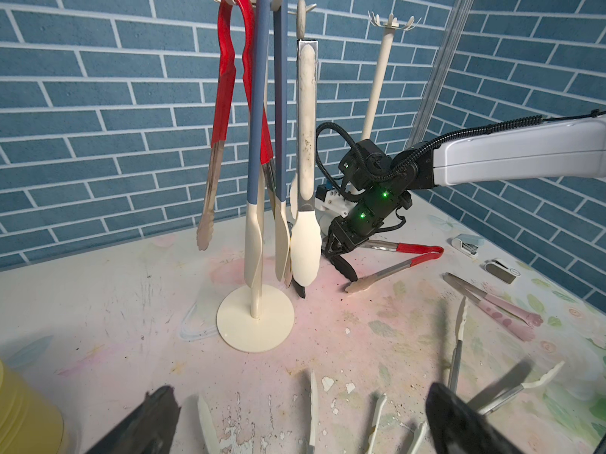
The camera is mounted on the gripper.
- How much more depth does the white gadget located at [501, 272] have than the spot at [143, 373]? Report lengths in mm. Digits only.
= 253
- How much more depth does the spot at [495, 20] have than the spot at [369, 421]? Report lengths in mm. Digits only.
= 346
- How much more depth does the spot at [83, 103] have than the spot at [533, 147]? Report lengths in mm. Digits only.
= 152
